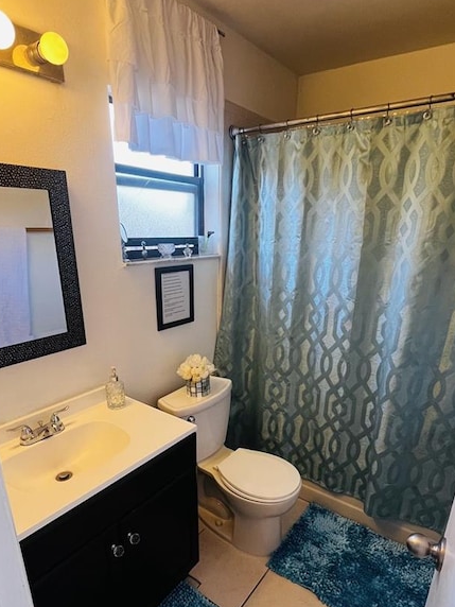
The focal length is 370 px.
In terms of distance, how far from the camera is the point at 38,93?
132 cm

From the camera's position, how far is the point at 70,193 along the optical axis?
1.41 m

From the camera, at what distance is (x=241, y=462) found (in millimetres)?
1713

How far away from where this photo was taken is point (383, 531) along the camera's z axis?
1746mm

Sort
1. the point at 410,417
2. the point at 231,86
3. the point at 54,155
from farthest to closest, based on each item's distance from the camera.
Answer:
the point at 231,86 → the point at 410,417 → the point at 54,155

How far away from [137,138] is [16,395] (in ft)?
3.46

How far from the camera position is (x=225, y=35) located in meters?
1.90

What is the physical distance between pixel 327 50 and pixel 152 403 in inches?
79.8

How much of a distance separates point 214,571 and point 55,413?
3.40ft

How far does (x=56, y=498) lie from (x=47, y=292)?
2.32 ft

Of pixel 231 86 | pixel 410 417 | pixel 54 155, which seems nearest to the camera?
pixel 54 155

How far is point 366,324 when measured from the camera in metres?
1.72

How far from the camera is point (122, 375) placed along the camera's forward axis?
1639 millimetres

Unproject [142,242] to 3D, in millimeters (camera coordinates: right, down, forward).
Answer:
(-389, -263, 1770)

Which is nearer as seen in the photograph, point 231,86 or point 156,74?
point 156,74

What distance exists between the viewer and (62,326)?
1.40m

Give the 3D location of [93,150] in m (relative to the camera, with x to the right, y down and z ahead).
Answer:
(-0.49, -0.55, 1.48)

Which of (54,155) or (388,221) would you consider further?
(388,221)

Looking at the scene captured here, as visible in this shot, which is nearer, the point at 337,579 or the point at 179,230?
the point at 337,579

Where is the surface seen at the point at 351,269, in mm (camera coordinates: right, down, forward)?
(585, -147, 1740)

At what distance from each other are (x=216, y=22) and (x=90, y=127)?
2.79 feet

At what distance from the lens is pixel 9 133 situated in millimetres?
1260

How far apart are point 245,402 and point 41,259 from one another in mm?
1359
